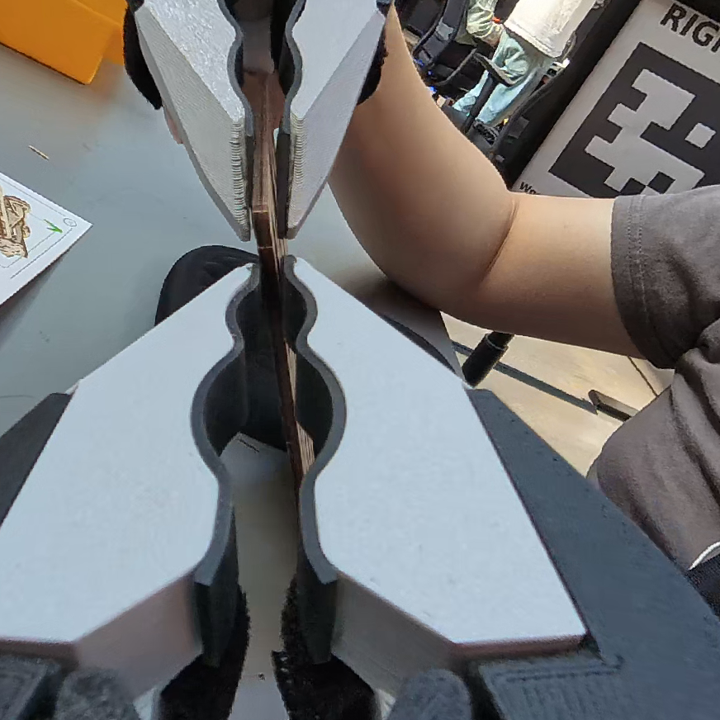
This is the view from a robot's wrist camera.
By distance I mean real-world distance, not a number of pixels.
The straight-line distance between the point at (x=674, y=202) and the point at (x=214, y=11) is 36.2 centimetres.
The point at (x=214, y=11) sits 15.6 centimetres from the camera.
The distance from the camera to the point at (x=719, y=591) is 33.7 centimetres.
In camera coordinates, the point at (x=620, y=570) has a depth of 7.6 centimetres.
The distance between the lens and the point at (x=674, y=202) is 43.8 centimetres.
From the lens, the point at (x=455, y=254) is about 44.5 centimetres away.
